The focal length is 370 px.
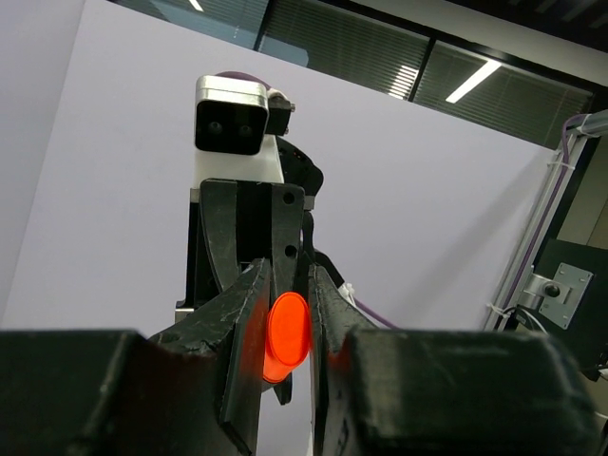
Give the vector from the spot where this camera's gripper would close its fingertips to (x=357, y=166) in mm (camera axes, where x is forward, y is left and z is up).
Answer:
(568, -109, 141)

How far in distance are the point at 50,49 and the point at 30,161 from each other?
8.96 inches

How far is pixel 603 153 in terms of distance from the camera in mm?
2795

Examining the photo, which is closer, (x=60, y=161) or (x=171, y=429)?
(x=171, y=429)

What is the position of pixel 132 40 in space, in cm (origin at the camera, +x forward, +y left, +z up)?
(76.1, 35.3, 39.4)

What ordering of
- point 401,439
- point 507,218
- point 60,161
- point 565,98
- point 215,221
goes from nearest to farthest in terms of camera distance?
point 401,439 < point 215,221 < point 507,218 < point 60,161 < point 565,98

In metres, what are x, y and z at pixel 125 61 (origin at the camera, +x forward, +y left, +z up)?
(0.766, 0.369, 0.353)

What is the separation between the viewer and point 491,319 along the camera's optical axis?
2.366 feet

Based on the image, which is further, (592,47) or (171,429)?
(592,47)

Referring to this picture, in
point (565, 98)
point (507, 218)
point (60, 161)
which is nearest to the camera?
point (507, 218)

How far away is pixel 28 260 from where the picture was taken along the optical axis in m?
0.829

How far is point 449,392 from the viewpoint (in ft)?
0.102

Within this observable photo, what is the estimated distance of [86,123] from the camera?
30.93 inches

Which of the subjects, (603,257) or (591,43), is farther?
(591,43)

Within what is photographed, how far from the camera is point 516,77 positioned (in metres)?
2.856

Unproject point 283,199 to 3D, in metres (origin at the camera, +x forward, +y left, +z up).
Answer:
(0.212, 0.012, 0.018)

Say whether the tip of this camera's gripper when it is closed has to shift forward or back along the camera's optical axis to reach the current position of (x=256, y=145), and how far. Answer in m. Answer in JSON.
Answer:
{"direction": "forward", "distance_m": 0.074}

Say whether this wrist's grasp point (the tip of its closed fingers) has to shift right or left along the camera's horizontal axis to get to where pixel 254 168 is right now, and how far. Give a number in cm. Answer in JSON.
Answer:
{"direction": "left", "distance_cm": 2.4}

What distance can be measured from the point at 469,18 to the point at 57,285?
3.341 meters

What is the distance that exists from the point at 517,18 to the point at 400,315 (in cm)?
320.3

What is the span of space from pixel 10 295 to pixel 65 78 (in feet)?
1.651

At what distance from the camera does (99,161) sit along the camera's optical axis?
2.597 ft

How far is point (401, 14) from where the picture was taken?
2.950m

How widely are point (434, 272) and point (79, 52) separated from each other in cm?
85.7

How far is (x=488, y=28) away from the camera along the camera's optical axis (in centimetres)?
292.0

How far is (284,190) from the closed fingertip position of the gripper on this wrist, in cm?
7.4

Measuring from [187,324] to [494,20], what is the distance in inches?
143.01
